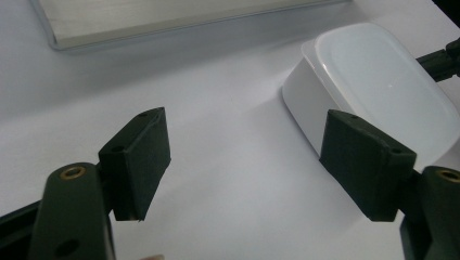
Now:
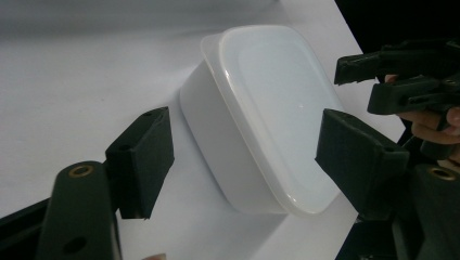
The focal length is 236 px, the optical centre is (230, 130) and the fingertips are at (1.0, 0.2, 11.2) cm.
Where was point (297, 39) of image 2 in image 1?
[380, 31]
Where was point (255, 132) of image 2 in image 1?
[353, 107]
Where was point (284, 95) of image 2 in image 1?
[373, 78]
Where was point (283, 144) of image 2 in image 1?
[378, 115]
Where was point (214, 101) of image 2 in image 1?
[314, 89]
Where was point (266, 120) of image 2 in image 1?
[360, 98]
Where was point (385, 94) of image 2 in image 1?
out of view
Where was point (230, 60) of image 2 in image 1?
[325, 55]
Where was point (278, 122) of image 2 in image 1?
[371, 99]
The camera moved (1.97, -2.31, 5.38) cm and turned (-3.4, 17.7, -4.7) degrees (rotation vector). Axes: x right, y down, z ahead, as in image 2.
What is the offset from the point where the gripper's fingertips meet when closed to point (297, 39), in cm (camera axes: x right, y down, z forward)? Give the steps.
In image 1: (380, 31)
Lens distortion: small
With the camera's turn undone = (380, 31) rotated by (3.4, -17.7, 4.7) degrees = (301, 37)
Parallax in x = 301 - 297 = 4 px, too small to triangulate
Depth by eye ≈ 19.0 cm
Right of the camera = (x - centre x) · depth / focal length = (297 - 230) · 19.0 / 236 = 5.4 cm
Down from the camera = (y - centre y) · depth / focal length = (39 - 130) · 19.0 / 236 = -7.3 cm
From the fingertips = (right, down, depth) - fingertips = (5.4, -7.3, 19.0) - (1.0, 0.2, 11.2) = (4.4, -7.5, 7.8) cm
Would the fingertips close on that exact spot? no
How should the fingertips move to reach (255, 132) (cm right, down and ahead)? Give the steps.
In image 1: (353, 107)
Lens distortion: small
With the camera's turn undone = (353, 107) rotated by (3.4, -17.7, 4.7) degrees = (273, 102)
Parallax in y = 102 - 132 = -30 px
Pixels from centre = 102 - 130 = -28 px
Depth = (focal length · move down - pixels from centre · move ahead) / parallax = (236 · (-2.31) - (-28) · 5.38) / (-30) = (-545.16 - (-150.64)) / (-30) = -394.52 / (-30) = 13.2 cm
Right of the camera = (x - centre x) · depth / focal length = (255 - 230) · 13.2 / 236 = 1.4 cm
Down from the camera = (y - centre y) · depth / focal length = (132 - 130) · 13.2 / 236 = 0.1 cm
From the fingertips = (right, down, depth) - fingertips = (1.4, 0.1, 13.2) - (1.0, 0.2, 11.2) = (0.4, -0.1, 2.0) cm
Would the fingertips close on that exact spot? no
